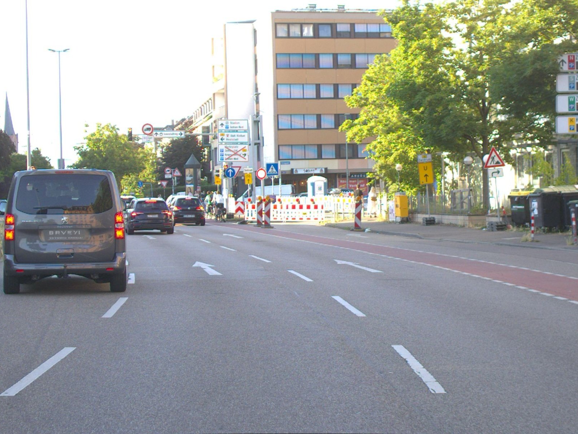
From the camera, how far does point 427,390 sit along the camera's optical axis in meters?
9.52

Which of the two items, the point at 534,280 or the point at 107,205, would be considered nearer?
the point at 107,205

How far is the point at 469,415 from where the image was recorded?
8489 mm

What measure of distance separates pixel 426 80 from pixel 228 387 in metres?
40.5

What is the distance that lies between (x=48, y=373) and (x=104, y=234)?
769cm

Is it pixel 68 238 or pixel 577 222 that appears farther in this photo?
pixel 577 222

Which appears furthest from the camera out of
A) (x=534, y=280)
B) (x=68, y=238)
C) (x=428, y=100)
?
(x=428, y=100)

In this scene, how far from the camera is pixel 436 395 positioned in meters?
9.14

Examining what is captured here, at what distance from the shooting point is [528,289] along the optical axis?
19.2 m

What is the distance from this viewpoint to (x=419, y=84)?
49518 mm

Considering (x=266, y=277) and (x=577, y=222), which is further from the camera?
(x=577, y=222)

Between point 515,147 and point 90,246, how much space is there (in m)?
37.5

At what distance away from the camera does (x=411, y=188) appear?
209ft

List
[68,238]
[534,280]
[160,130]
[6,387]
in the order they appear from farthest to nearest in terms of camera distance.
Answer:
1. [160,130]
2. [534,280]
3. [68,238]
4. [6,387]

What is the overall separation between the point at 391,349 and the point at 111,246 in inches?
279

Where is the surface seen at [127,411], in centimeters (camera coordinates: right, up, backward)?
(-113, -135, -869)

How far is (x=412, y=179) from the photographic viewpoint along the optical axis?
62.8 m

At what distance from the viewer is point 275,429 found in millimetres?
7969

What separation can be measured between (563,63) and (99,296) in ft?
64.3

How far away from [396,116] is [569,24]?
59.5 feet

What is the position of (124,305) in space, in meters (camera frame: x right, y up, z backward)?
(-2.21, -1.18, -16.69)

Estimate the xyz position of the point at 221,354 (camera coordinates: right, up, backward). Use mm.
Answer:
(-634, -1280, -11633)

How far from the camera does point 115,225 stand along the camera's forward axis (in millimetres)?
18050
